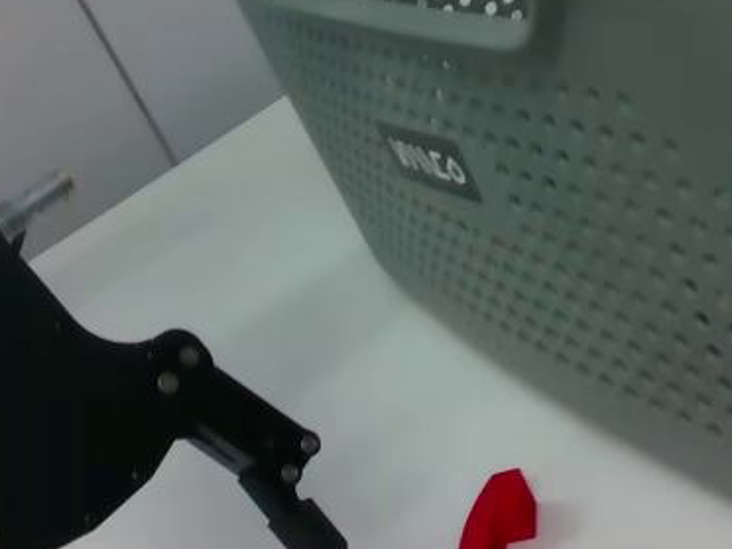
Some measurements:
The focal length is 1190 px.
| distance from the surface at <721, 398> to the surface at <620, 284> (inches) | 1.5 |
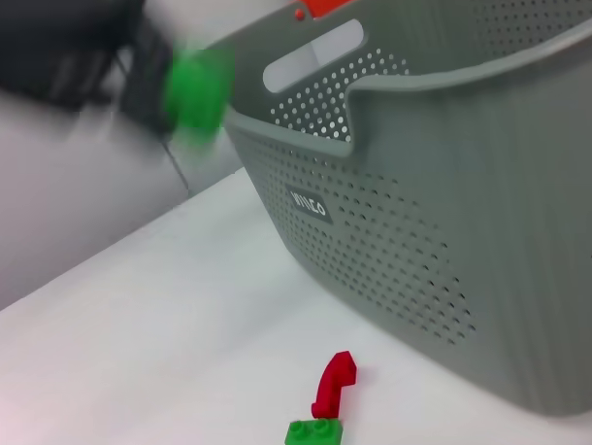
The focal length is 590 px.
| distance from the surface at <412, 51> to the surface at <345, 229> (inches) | 11.4 |
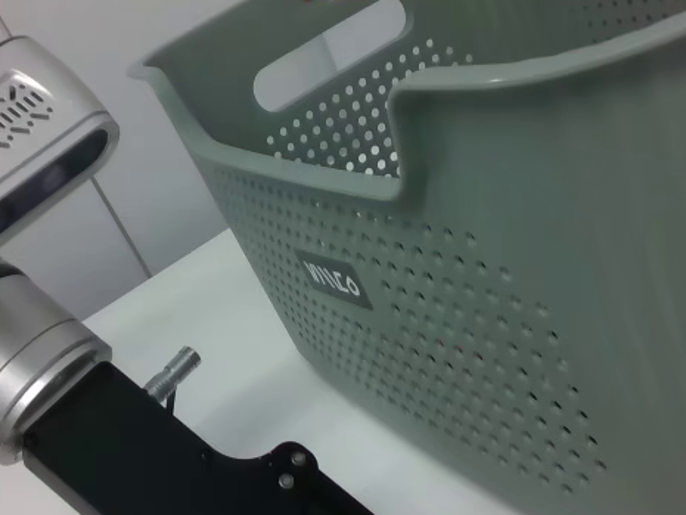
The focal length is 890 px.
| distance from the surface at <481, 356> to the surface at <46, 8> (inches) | 23.3 |
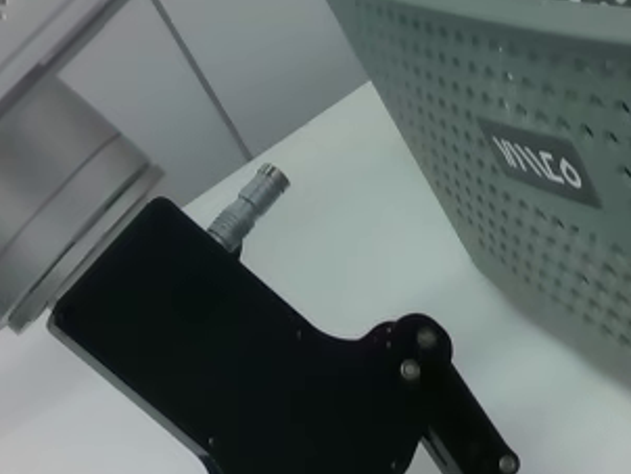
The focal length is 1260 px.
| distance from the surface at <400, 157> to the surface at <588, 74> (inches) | 14.5 |
